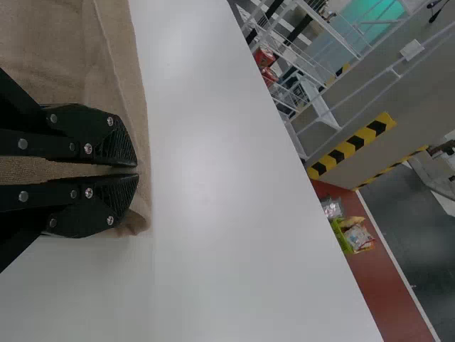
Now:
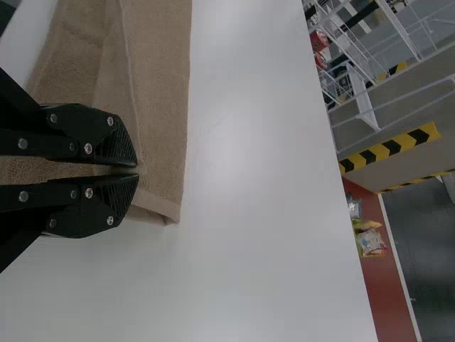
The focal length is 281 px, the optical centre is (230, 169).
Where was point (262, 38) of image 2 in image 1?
[201, 53]
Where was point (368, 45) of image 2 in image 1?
[312, 54]
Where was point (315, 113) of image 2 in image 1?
[267, 114]
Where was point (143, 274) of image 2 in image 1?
[92, 298]
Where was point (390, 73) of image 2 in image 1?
[337, 74]
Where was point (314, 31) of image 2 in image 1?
[258, 49]
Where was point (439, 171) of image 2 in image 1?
[404, 156]
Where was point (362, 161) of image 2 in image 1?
[332, 161]
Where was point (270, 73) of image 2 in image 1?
[214, 83]
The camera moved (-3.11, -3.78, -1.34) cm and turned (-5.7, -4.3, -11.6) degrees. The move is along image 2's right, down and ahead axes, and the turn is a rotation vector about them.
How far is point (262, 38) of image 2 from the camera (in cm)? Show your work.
Match in image 1: (201, 53)
Lens distortion: small
Corrected for the turn = (201, 53) rotated by (5.7, 4.3, 11.6) degrees = (249, 18)
Disparity in y = 18 - 38 = -20 px
Pixels from centre = 18 - 169 = -151 px
Depth = (focal length * move down - pixels from centre * move ahead) / disparity = (281 * (-3.78) - (-151) * (-1.34)) / (-20) = (-1062.18 - 202.34) / (-20) = -1264.52 / (-20) = 63.2 cm
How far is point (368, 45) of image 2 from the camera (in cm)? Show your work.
Match in image 1: (312, 54)
Lens distortion: small
Corrected for the turn = (312, 54) rotated by (5.7, 4.3, 11.6) degrees = (366, 39)
Disparity in y = 39 - 45 = -6 px, too small to triangulate
Estimated depth ~ 257.0 cm
